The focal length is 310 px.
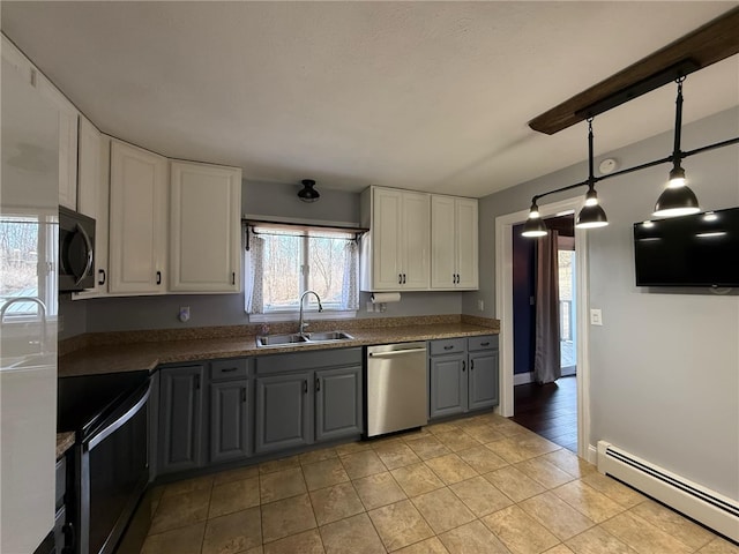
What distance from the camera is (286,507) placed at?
76.8 inches

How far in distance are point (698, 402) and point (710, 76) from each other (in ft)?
5.92

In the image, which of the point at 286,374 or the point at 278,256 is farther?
the point at 278,256

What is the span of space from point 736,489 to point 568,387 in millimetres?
2627

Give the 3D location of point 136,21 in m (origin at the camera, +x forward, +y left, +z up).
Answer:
(1.17, 0.89, 0.98)

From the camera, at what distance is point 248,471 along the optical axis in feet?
7.64

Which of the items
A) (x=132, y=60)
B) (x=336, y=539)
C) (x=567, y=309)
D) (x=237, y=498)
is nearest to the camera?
(x=132, y=60)

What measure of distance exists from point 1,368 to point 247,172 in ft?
8.14

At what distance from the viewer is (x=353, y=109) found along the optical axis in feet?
5.76

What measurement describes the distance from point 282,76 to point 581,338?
9.14ft

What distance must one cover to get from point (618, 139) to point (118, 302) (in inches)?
156

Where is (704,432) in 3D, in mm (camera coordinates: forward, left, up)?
(1825, -2006, -929)

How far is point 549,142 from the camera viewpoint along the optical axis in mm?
2164

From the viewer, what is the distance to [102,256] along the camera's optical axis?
2008 millimetres

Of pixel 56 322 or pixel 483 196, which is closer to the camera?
pixel 56 322

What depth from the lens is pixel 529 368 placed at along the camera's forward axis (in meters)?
4.42

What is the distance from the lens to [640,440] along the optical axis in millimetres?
2133

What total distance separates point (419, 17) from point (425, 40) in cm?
12

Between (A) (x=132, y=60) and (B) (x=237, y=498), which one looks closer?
(A) (x=132, y=60)

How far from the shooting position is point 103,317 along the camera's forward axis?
2.45m

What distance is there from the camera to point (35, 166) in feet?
2.26

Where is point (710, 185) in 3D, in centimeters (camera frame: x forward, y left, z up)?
(180, -201, 54)

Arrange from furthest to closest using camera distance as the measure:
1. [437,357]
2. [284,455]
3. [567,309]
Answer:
1. [567,309]
2. [437,357]
3. [284,455]
